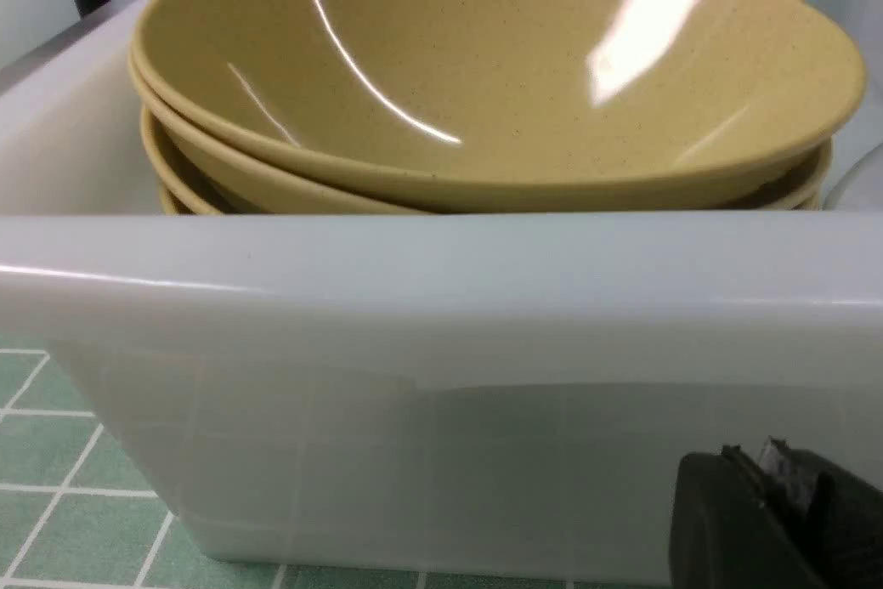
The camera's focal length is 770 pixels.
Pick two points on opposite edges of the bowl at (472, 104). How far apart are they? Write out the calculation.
True size ≈ 16.8 cm
Edges: (171, 106), (857, 106)
Size in the image = 857 − 171 = 686 px
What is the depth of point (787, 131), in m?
0.220
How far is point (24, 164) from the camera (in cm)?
20.8
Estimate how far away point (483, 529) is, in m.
0.221
